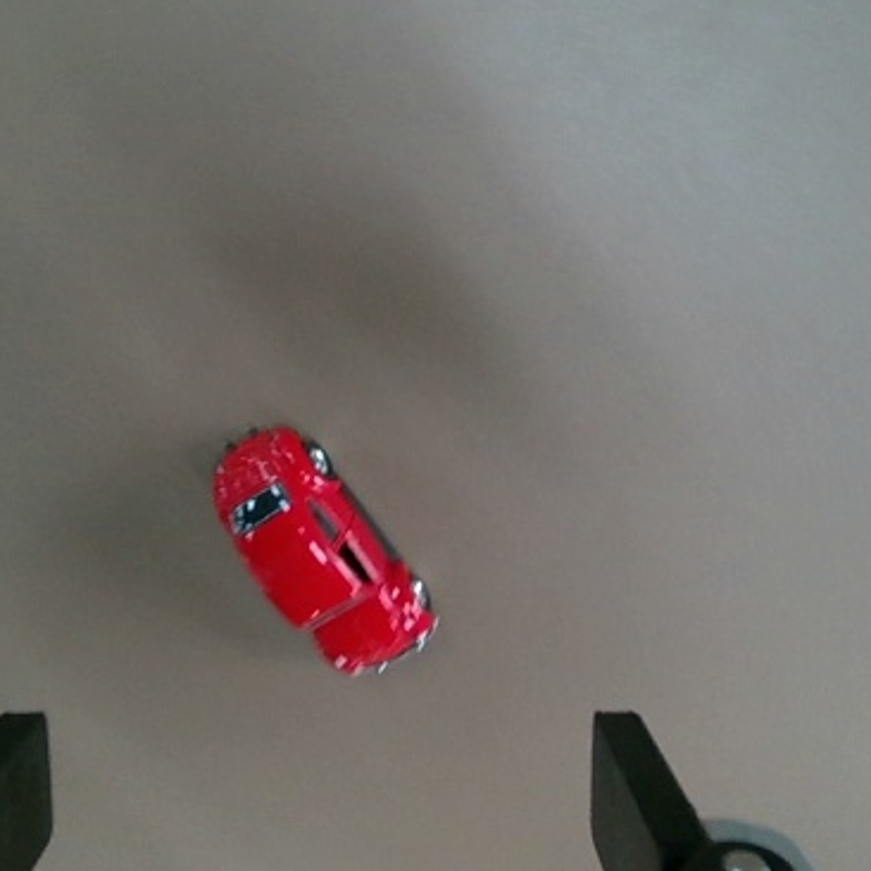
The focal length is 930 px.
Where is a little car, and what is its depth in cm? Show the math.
Pixel: (308, 539)
Edge pixels: (236, 443), (397, 658)
Apparent span = √((397 - 236)² + (658 - 443)²) = 269 px
Actual span ≈ 9.8 cm
Distance from the camera = focal length × actual span / apparent span = 930 × 9.8 / 269 = 33.9 cm
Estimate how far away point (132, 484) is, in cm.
36.7
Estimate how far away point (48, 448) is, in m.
0.36
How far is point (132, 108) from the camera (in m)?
0.32
